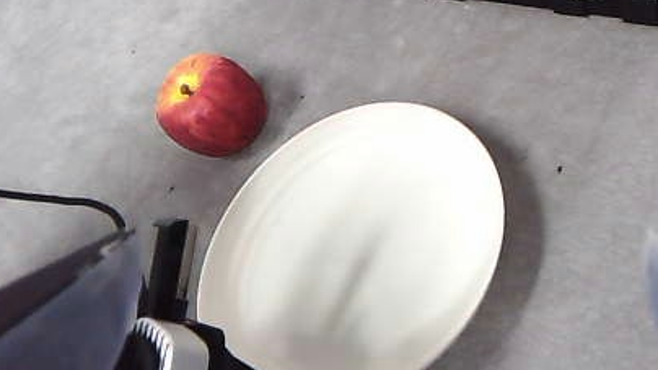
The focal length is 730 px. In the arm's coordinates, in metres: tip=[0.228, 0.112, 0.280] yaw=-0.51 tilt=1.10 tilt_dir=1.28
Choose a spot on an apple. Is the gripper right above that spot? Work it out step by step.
Apple: pixel (210, 108)
Going straight down, the gripper lands: below the picture
Gap right in the picture ≈ -0.230 m
Gap up in the picture ≈ 0.254 m
Picture right, in the arm's axes = (cos(yaw), sin(yaw)) = (cos(-0.51), sin(-0.51)) = (0.873, -0.488)
Picture up, in the arm's axes = (-sin(yaw), cos(yaw)) = (0.488, 0.873)
Move = gap right × picture right + gap up × picture up = -0.230 × (0.873, -0.488) + 0.254 × (0.488, 0.873) = (-0.077, 0.334) m
Goal = tip + move = (0.228, 0.112) + (-0.077, 0.334) = (0.151, 0.446) m
Distance to move = √((-0.077)² + 0.334²) = 0.343 m
Lined up (within 0.02 m)? 0.343 ≥ 0.02, so no
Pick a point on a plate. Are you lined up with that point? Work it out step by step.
Plate: pixel (352, 256)
Going straight down, the gripper lands: below the picture
Gap right in the picture ≈ -0.143 m
Gap up in the picture ≈ 0.153 m
Picture right, in the arm's axes = (cos(yaw), sin(yaw)) = (cos(-0.51), sin(-0.51)) = (0.873, -0.488)
Picture up, in the arm's axes = (-sin(yaw), cos(yaw)) = (0.488, 0.873)
Move = gap right × picture right + gap up × picture up = -0.143 × (0.873, -0.488) + 0.153 × (0.488, 0.873) = (-0.050, 0.203) m
Goal = tip + move = (0.228, 0.112) + (-0.050, 0.203) = (0.178, 0.315) m
Distance to move = √((-0.050)² + 0.203²) = 0.209 m
Lined up (within 0.02 m)? 0.209 ≥ 0.02, so no
